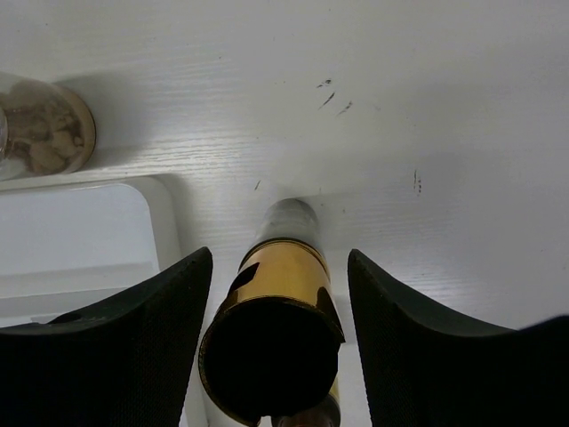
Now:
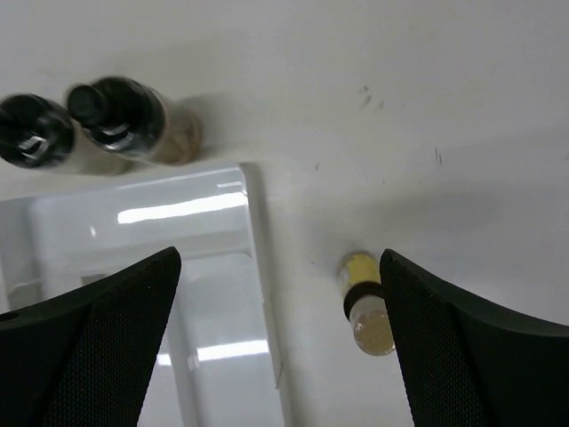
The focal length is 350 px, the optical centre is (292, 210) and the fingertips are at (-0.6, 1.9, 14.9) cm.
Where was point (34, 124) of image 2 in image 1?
out of view
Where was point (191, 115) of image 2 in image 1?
[75, 104]
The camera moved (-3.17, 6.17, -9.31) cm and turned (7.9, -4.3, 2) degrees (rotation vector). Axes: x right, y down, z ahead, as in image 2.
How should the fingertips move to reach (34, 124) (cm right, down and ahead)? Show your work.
In image 1: out of view, so can't triangulate
Depth by eye ≈ 25.9 cm
Right of the camera ≈ -19.4 cm
Down from the camera ≈ -6.5 cm
Offset = (right, down, depth) − fingertips = (-19.4, -6.5, 25.9) − (-0.6, 1.9, 14.9) = (-18.8, -8.4, 11.0) cm
Between the fingers? no
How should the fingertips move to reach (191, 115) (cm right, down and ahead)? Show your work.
In image 1: (75, 104)
Lens distortion: small
With the camera's turn undone = (75, 104) rotated by (-7.9, 4.3, -2) degrees = (113, 165)
Shift in x = 113 − 191 = -78 px
Pixels from centre = 113 − 292 = -179 px
Depth = (focal length × move right − pixels from centre × move ahead) / shift = (350 × (-3.17) − (-179) × (-9.31)) / (-78) = (-1109.5 − 1666.49) / (-78) = -2775.99 / (-78) = 35.6 cm
Right of the camera = (x − centre x) × depth / focal length = (191 − 292) × 35.6 / 350 = -10.3 cm
Down from the camera = (y − centre y) × depth / focal length = (115 − 210) × 35.6 / 350 = -9.7 cm
Offset = (right, down, depth) − fingertips = (-10.3, -9.7, 35.6) − (-0.6, 1.9, 14.9) = (-9.7, -11.6, 20.7) cm
Between the fingers? no
